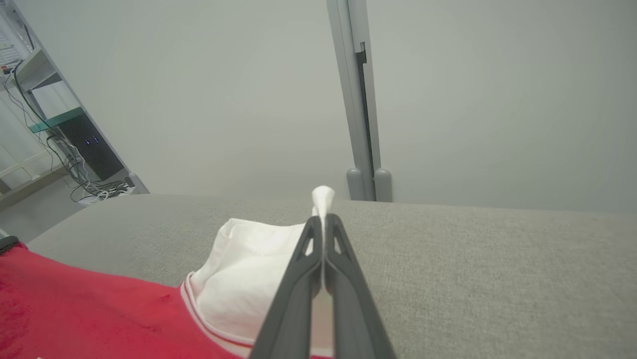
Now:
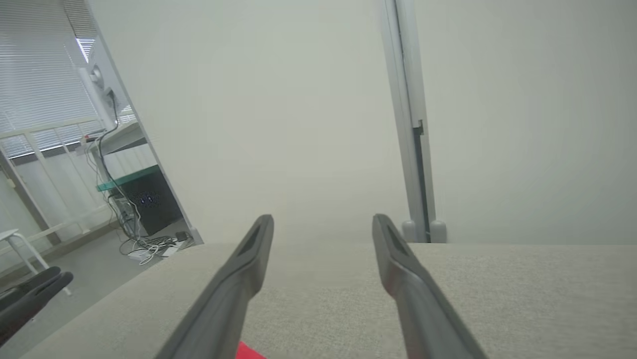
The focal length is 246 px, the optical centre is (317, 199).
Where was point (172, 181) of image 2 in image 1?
[97, 120]
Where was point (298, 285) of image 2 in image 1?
[173, 255]
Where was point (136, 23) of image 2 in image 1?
out of view
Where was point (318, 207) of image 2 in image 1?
[258, 151]
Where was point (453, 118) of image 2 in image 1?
[401, 43]
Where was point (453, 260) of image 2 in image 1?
[353, 227]
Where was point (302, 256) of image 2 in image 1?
[199, 215]
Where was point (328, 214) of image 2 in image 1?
[269, 159]
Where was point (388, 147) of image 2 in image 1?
[327, 79]
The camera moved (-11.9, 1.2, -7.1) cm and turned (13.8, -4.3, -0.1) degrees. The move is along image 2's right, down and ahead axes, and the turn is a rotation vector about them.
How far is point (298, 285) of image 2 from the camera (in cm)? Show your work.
Same point in image 1: (173, 255)
Lens distortion: small
Corrected for the turn = (173, 255) rotated by (-13.8, 4.3, 0.1) degrees = (185, 318)
Disparity in x = 185 − 298 = -113 px
Pixels from centre = 185 − 317 = -132 px
Depth = (focal length × move right − pixels from centre × move ahead) ÷ disparity = (246 × (-11.9) − (-132) × (-7.1)) ÷ (-113) = (-2927.4 − 937.2) ÷ (-113) = -3864.6 ÷ (-113) = 34.2 cm
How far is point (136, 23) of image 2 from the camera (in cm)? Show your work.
Same point in image 1: out of view, so can't triangulate
Estimated depth ≈ 79.5 cm
